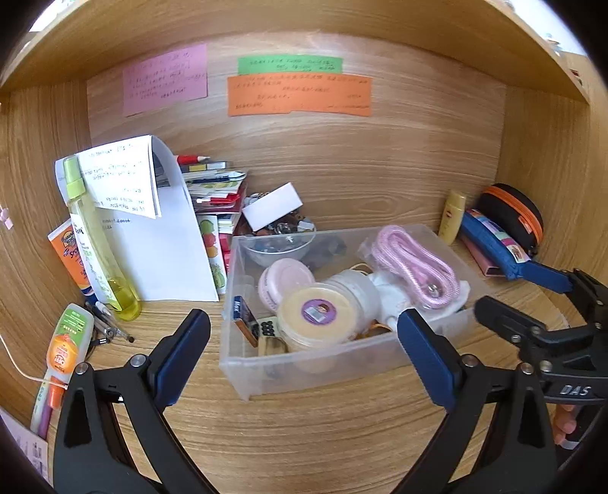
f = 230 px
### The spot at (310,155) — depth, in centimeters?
32.8 centimeters

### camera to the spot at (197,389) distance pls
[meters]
0.177 meters

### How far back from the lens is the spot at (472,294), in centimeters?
20.5 centimeters

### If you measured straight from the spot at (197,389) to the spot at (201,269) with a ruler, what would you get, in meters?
0.137 meters

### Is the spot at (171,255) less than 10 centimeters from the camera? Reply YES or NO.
NO

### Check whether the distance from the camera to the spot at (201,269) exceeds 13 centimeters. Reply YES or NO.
YES

